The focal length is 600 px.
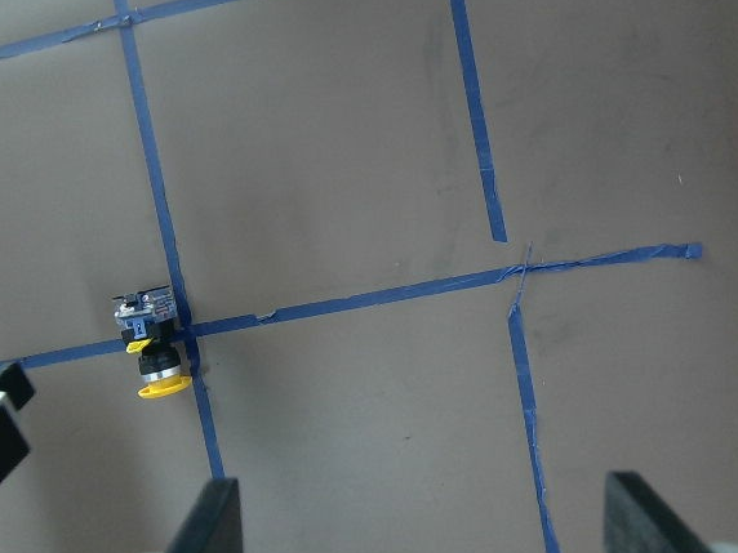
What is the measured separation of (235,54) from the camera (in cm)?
43.6

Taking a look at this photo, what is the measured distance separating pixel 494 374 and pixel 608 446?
0.319ft

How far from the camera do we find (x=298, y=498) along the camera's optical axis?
1.517ft

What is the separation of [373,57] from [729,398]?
0.351 meters

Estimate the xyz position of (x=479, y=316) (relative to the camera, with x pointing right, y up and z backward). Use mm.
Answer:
(80, -29, -435)

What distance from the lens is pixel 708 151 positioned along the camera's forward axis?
40.9 centimetres

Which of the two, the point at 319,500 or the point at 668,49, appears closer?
the point at 668,49

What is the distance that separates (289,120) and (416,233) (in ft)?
0.406

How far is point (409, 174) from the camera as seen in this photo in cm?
43.1

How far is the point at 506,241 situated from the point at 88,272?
0.318 meters

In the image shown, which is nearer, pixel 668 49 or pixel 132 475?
pixel 668 49

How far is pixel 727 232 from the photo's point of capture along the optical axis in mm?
412

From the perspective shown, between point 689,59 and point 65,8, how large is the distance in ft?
1.478

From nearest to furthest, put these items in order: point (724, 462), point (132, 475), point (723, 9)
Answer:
point (723, 9)
point (724, 462)
point (132, 475)

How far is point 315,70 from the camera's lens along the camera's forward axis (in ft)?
1.416

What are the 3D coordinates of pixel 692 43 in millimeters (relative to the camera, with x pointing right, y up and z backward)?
(220, 159, -404)

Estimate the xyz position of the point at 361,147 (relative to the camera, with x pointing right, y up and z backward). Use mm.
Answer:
(-5, 93, -433)

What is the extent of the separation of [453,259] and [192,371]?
21.6 cm

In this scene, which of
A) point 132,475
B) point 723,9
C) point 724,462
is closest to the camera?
point 723,9

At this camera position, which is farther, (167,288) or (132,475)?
(132,475)

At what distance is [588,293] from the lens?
0.426m

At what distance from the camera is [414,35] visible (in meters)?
0.422

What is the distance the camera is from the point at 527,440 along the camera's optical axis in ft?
1.444
